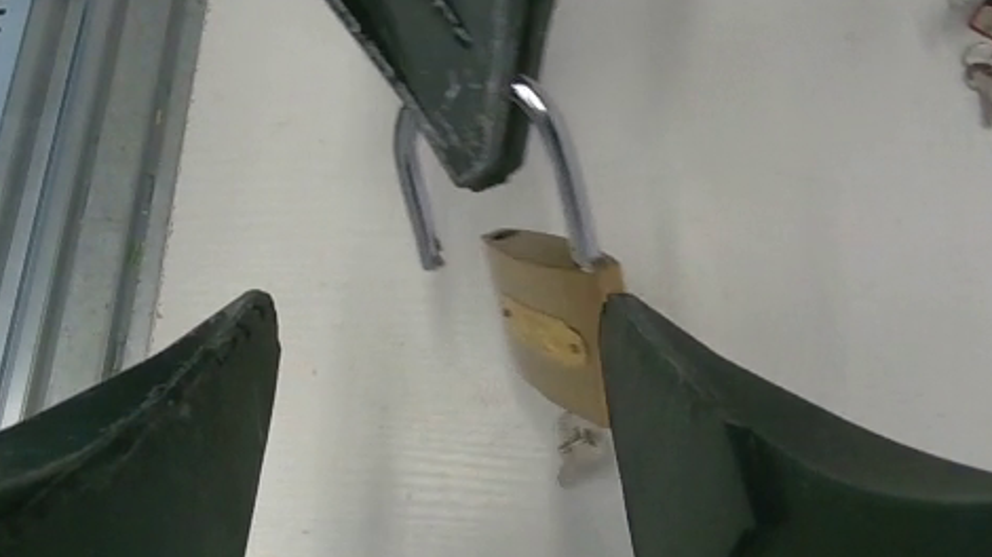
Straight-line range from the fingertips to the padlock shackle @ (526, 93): 0.08 m.
